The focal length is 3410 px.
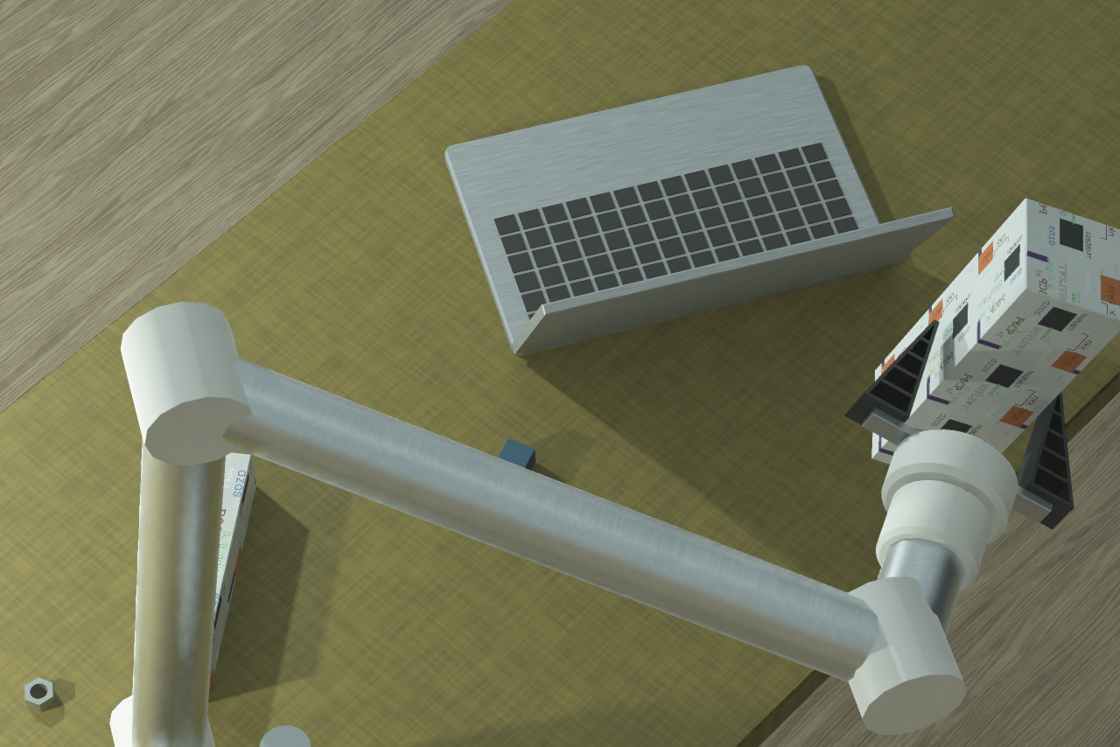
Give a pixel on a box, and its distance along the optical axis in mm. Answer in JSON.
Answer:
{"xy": [1015, 326], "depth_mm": 2050}

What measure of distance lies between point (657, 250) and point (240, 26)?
1.150 m

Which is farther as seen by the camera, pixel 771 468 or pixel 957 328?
pixel 771 468

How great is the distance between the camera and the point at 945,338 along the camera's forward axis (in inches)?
83.34

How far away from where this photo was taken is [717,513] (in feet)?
8.055

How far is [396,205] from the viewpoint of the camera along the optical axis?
2623mm

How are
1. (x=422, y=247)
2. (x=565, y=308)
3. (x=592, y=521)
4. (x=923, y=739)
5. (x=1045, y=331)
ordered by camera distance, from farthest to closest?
(x=923, y=739) > (x=422, y=247) > (x=565, y=308) > (x=1045, y=331) > (x=592, y=521)

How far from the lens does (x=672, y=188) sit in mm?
2614

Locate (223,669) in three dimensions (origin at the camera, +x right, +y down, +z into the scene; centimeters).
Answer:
(-23.5, 20.7, 238.3)

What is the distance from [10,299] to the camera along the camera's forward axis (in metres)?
3.408

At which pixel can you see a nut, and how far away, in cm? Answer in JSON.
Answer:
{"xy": [37, 687], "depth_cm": 237.0}

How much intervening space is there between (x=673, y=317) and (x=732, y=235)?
0.086m

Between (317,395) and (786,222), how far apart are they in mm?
761

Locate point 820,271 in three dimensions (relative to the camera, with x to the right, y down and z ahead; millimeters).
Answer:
(191, -75, 2507)

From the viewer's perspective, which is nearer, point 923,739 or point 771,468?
point 771,468

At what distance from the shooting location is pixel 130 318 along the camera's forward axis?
2563 millimetres

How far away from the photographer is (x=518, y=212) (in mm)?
2603

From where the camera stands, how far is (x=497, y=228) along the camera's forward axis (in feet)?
8.507

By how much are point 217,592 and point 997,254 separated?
2.056 feet
